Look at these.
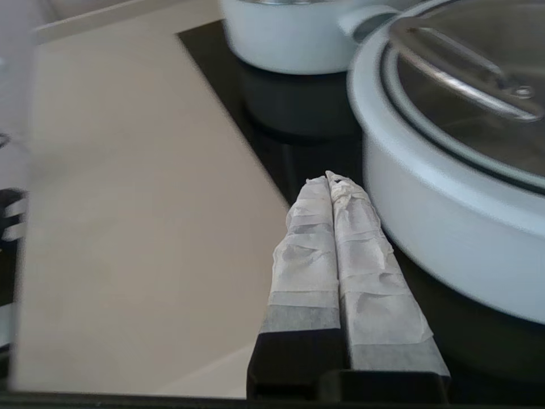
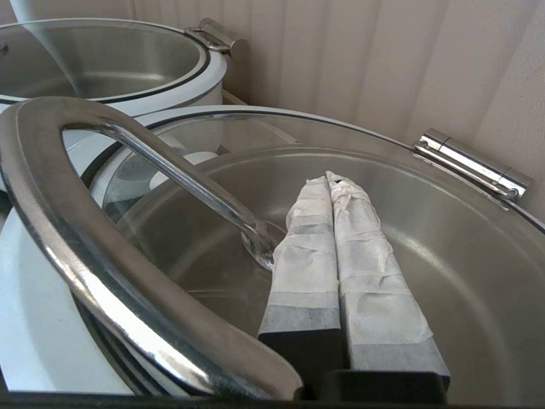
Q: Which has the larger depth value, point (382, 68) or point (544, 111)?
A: Point (382, 68).
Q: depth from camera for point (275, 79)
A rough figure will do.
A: 551 millimetres.
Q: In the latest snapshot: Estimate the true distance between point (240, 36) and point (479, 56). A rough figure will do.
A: 335 millimetres.
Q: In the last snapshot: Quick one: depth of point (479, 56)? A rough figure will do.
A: 323 millimetres.
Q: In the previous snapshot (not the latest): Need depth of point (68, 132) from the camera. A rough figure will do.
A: 550 millimetres.
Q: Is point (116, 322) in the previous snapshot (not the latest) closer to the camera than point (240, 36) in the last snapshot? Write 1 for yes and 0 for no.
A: 1
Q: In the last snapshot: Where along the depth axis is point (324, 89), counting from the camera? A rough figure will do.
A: 485 millimetres.
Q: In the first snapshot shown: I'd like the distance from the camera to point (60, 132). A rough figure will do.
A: 554 millimetres.
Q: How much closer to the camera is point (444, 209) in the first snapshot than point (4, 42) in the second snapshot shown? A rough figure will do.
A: 221 millimetres.
